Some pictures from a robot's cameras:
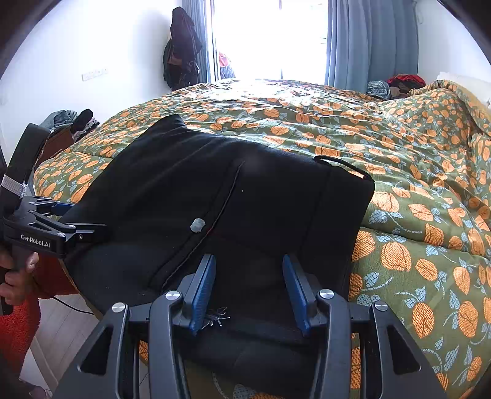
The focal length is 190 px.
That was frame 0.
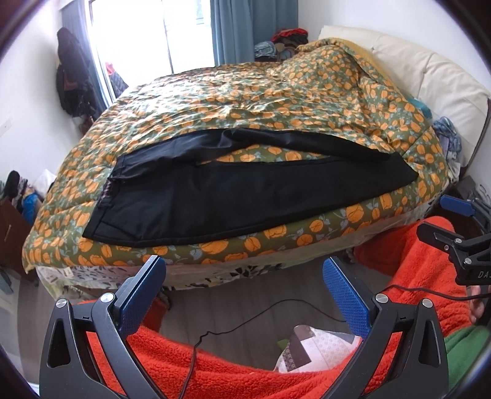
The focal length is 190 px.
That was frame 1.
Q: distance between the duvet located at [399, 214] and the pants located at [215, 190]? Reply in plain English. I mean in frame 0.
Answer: The distance of the duvet located at [399, 214] from the pants located at [215, 190] is about 19.4 cm.
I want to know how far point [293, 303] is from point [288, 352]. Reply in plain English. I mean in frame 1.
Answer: The distance of point [293, 303] from point [288, 352] is about 51.8 cm.
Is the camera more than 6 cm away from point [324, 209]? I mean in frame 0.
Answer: Yes
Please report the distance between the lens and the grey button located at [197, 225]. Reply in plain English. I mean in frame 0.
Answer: The camera is separated from the grey button located at [197, 225] by 13.5 cm.
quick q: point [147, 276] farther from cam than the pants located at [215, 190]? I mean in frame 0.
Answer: No
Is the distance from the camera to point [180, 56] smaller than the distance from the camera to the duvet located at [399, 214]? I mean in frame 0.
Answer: No
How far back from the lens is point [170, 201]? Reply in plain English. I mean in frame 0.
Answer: The camera sees point [170, 201] at a depth of 15.2 cm.
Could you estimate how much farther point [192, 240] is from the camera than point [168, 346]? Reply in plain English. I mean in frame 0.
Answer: With point [168, 346] set to zero depth, point [192, 240] sits at 8.5 cm.
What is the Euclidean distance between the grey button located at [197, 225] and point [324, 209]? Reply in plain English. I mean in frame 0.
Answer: The actual distance between the grey button located at [197, 225] and point [324, 209] is close to 9.0 cm.
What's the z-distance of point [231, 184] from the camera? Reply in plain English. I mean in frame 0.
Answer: From the lens, point [231, 184] is about 14.7 cm away.
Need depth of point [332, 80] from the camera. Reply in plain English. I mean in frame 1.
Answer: Along the camera's viewing axis, point [332, 80] is 85.5 cm out.
